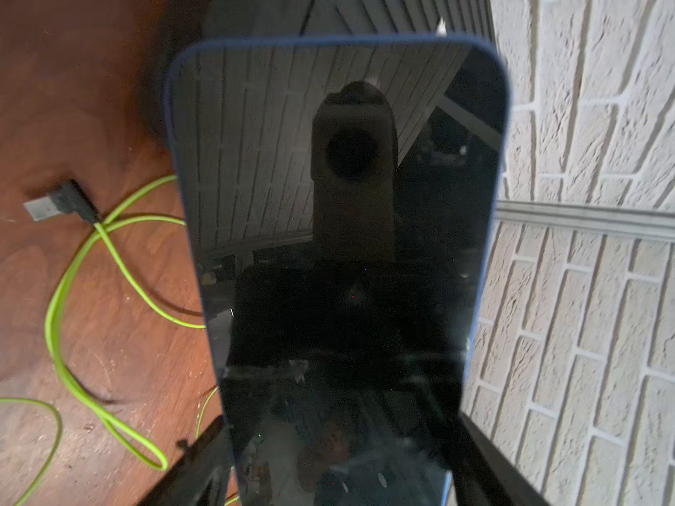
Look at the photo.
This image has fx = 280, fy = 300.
### Could you figure out which of the loose plug located at x=59, y=205 and point x=490, y=280 is farther away? Answer in a sentence.
As for the loose plug located at x=59, y=205 and point x=490, y=280, the farther away is point x=490, y=280.

### Could you figure out which of point x=559, y=192 and point x=39, y=169 is farther away? Answer in a sentence.
As for point x=559, y=192 and point x=39, y=169, the farther away is point x=559, y=192.

### Could you figure out which of point x=583, y=52 and point x=615, y=297 is farther away? Answer in a sentence.
As for point x=583, y=52 and point x=615, y=297, the farther away is point x=615, y=297.

### Could you figure out which of point x=644, y=313 and point x=68, y=113 is farther away? Answer in a sentence.
As for point x=644, y=313 and point x=68, y=113, the farther away is point x=644, y=313.

### Straight-line distance, point x=615, y=297 to the loose plug located at x=59, y=205? Answer in a sentence.
The vector from point x=615, y=297 to the loose plug located at x=59, y=205 has a length of 0.745 m.

